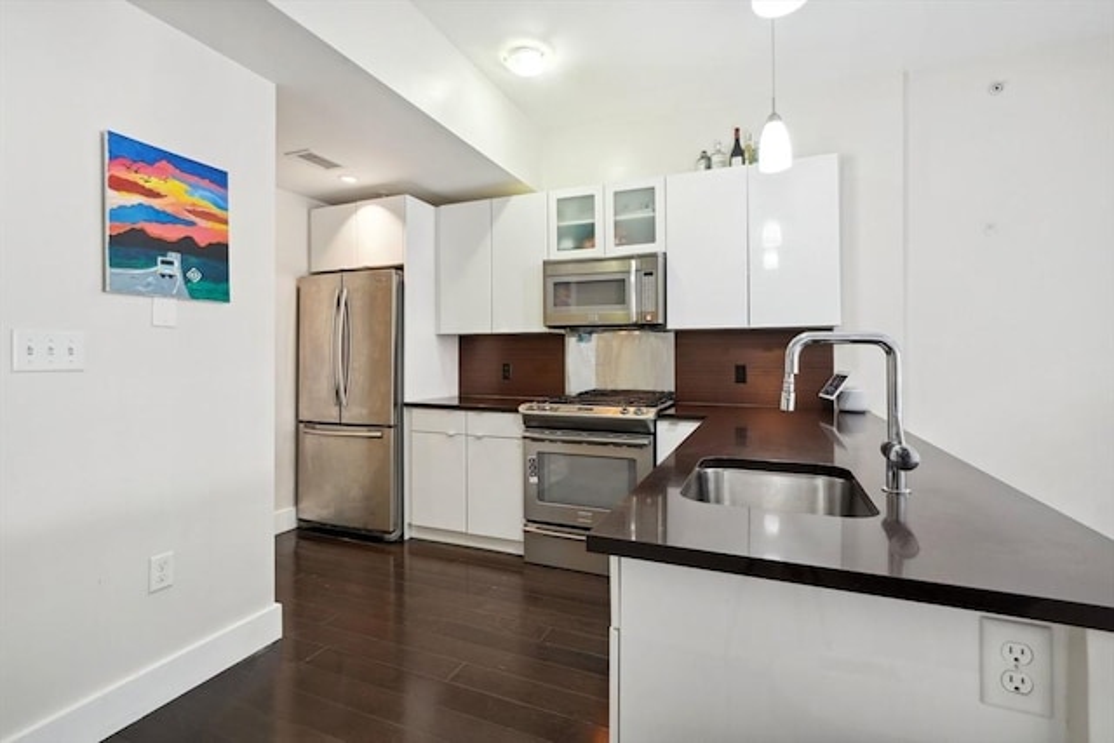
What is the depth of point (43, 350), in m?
1.558
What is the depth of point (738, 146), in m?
3.137
